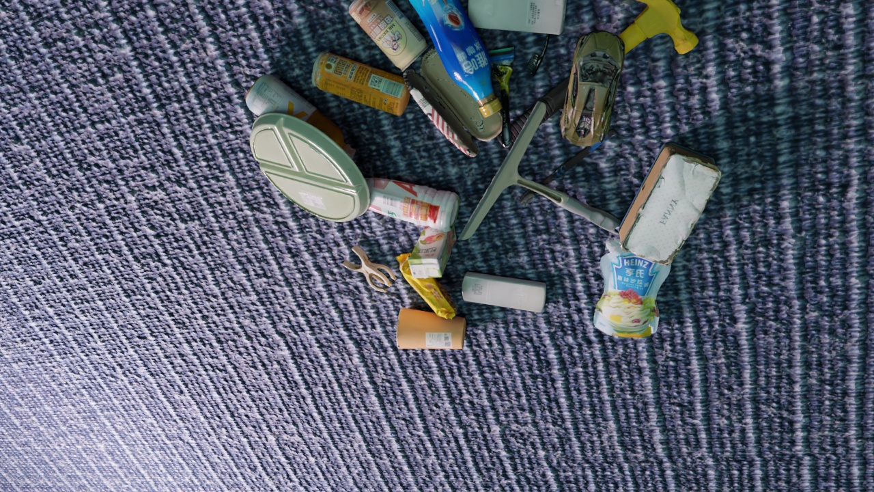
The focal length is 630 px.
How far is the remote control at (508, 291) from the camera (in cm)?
112.3
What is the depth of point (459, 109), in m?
0.894
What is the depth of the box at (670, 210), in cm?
93.1
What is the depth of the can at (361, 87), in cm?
96.1
